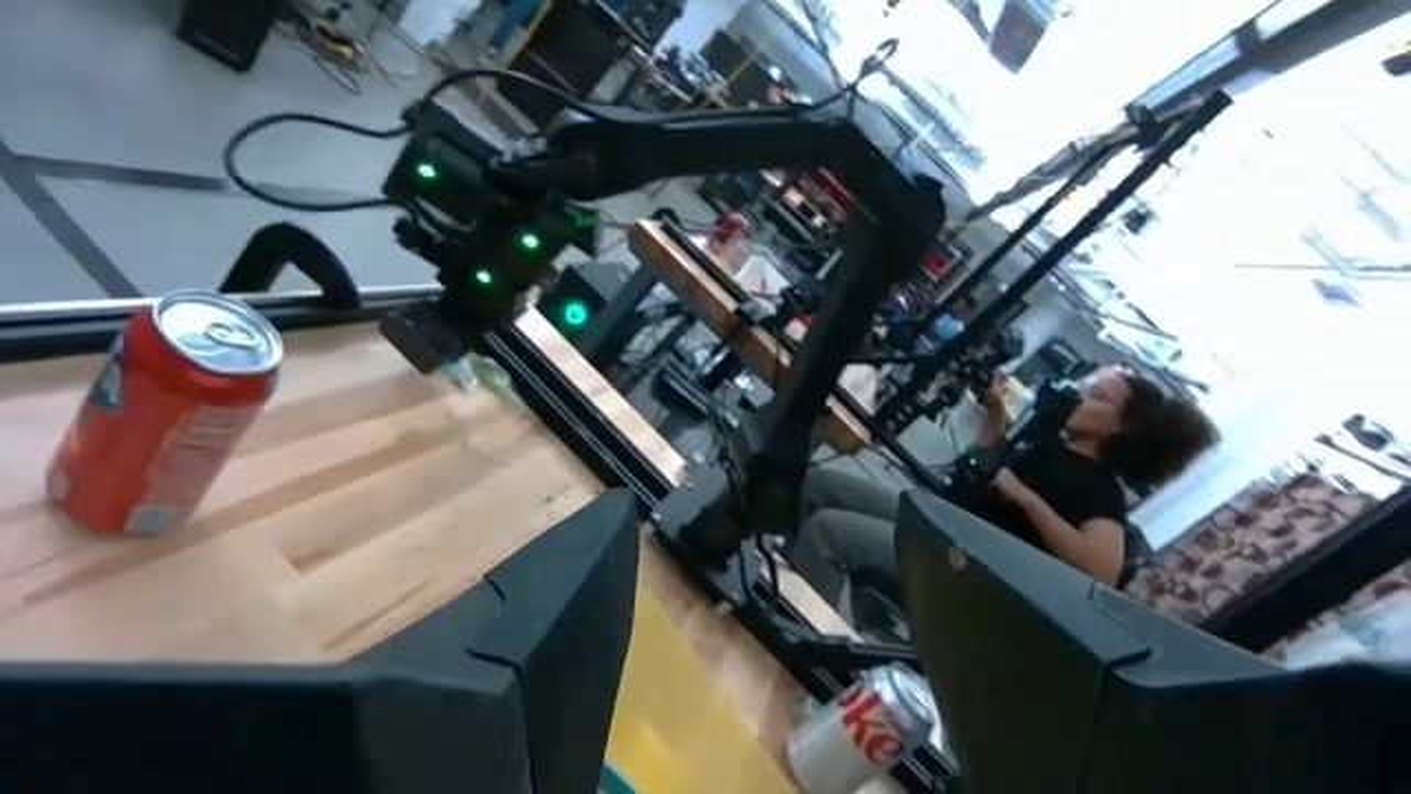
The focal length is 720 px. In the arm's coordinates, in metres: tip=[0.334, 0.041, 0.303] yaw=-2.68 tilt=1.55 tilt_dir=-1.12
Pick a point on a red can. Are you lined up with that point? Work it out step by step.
Red can: pixel (184, 387)
Spot straight below the gripper: below the image
Gap right in the image ≈ -0.153 m
Gap up in the image ≈ 0.201 m
Image right, in the arm's axes = (cos(yaw), sin(yaw)) = (cos(-2.68), sin(-2.68)) = (-0.895, -0.445)
Image up, in the arm's axes = (-sin(yaw), cos(yaw)) = (0.445, -0.895)
Move = gap right × image right + gap up × image up = -0.153 × (-0.895, -0.445) + 0.201 × (0.445, -0.895) = (0.226, -0.112) m
New position = tip + move = (0.334, 0.041) + (0.226, -0.112) = (0.560, -0.071) m
Distance to move = √(0.226² + (-0.112)²) = 0.252 m
Lined up (within 0.02 m)? 0.252 ≥ 0.02, so no
